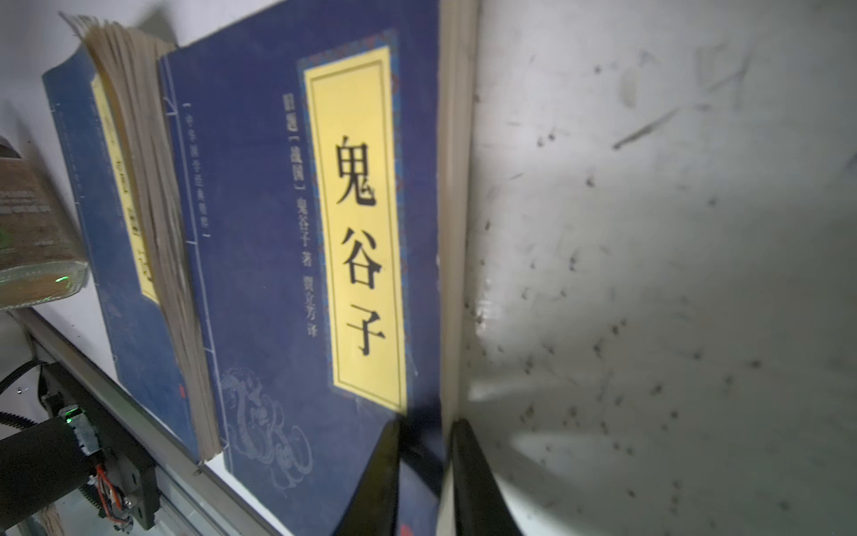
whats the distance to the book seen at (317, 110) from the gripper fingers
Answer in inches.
3.7 inches

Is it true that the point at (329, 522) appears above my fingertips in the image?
no

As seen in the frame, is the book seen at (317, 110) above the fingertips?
yes

